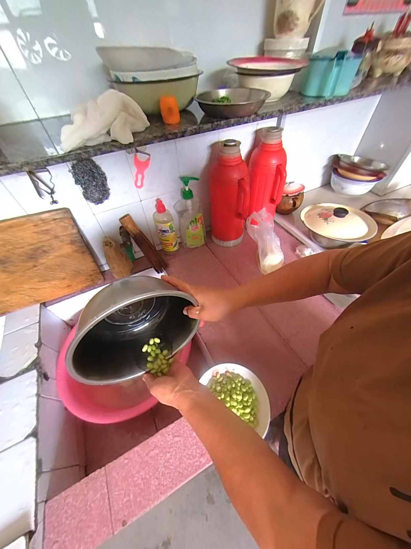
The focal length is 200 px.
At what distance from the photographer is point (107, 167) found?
1.815 ft

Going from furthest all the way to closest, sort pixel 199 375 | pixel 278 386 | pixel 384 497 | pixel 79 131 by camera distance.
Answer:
pixel 199 375, pixel 278 386, pixel 79 131, pixel 384 497

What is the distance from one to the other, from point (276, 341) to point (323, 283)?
9.64 inches

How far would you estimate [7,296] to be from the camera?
23.92 inches

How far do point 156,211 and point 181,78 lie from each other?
35.8 centimetres

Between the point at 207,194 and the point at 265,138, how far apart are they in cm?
25.8

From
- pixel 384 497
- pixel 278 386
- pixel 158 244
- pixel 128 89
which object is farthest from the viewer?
pixel 158 244

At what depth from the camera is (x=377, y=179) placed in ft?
2.848

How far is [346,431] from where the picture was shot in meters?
0.201

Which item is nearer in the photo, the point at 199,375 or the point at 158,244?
the point at 199,375

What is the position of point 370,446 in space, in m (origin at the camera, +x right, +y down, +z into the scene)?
(0.146, 0.151, 0.176)

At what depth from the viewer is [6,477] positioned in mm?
402

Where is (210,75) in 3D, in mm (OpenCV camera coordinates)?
(16, -596, 601)

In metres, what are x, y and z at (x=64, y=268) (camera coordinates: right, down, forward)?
(-0.450, -0.020, 0.638)

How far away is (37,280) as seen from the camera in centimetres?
62.1

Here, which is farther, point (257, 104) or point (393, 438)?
point (257, 104)

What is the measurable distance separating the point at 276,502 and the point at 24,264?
2.503 ft

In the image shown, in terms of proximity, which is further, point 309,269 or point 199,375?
point 199,375

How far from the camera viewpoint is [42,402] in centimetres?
50.4

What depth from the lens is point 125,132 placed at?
1.175 feet

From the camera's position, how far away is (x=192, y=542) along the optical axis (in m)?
0.822

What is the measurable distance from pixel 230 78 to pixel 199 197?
1.147ft

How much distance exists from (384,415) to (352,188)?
105.2 cm
